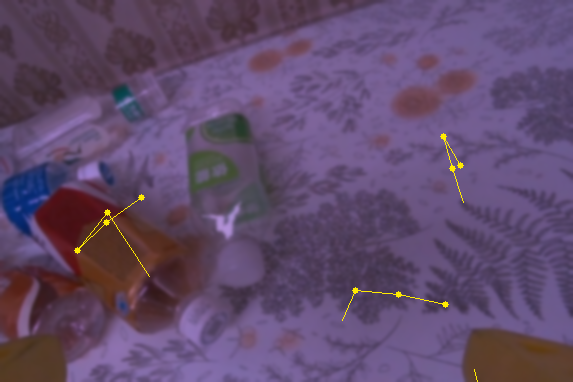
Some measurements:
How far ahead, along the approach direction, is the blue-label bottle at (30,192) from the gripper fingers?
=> 25.2 cm
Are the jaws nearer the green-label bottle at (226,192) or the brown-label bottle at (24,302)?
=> the green-label bottle
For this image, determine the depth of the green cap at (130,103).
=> 42.1 cm
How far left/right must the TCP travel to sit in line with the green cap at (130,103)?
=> 13.3 cm to the left
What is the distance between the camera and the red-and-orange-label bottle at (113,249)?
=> 27.8 cm
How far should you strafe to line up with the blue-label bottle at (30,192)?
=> 20.0 cm to the left
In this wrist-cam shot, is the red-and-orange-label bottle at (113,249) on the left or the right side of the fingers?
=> left
